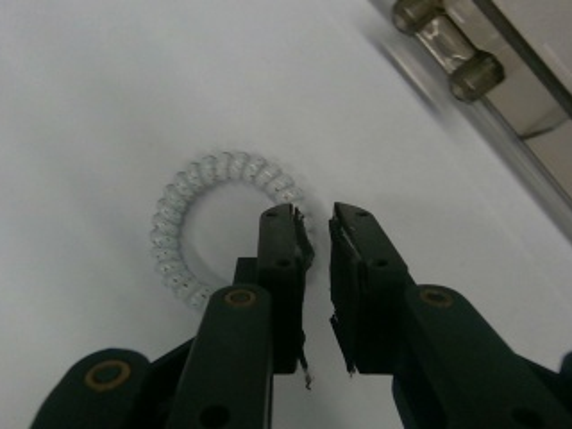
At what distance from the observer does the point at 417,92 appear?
4.89 inches

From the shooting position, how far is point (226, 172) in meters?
0.129

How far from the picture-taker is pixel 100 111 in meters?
0.131

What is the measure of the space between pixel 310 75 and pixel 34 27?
0.321ft

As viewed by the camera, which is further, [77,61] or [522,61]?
[77,61]

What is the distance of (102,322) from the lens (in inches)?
5.21

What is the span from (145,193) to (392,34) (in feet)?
0.316

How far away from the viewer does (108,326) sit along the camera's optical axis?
13.2 cm

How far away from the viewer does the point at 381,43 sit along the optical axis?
0.125 m

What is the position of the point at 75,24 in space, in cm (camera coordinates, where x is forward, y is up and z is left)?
(13.1, 6.6, 7.2)

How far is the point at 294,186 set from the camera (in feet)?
0.417

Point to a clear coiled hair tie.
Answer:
(206, 222)

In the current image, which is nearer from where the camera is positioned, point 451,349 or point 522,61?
point 451,349

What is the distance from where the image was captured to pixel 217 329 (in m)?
0.062

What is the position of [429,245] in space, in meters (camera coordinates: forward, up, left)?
(0.125, -0.010, -0.046)

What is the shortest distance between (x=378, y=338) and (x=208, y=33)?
10.9 cm

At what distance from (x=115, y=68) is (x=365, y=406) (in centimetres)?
14.0
